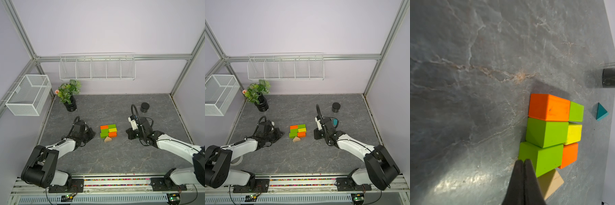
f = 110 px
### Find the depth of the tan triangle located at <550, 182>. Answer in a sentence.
The tan triangle located at <550, 182> is at a depth of 146 mm.

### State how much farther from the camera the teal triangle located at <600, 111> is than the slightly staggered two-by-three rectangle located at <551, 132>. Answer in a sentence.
With the slightly staggered two-by-three rectangle located at <551, 132> set to zero depth, the teal triangle located at <600, 111> sits at 229 mm.

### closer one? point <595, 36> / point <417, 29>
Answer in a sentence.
Comparing how far point <595, 36> and point <417, 29> are from the camera, the nearer is point <417, 29>.

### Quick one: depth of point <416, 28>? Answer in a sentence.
The estimated depth of point <416, 28> from the camera is 81 mm.

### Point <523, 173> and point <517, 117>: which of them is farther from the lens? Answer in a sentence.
Out of point <523, 173> and point <517, 117>, the one further from the camera is point <517, 117>.

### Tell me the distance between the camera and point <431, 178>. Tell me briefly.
Point <431, 178> has a depth from the camera of 92 mm.

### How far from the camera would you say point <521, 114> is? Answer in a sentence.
In this image, the depth of point <521, 114> is roughly 146 mm.

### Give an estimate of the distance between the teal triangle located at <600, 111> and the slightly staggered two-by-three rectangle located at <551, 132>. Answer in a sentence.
Measured in 3D, the distance from the teal triangle located at <600, 111> to the slightly staggered two-by-three rectangle located at <551, 132> is 339 mm.

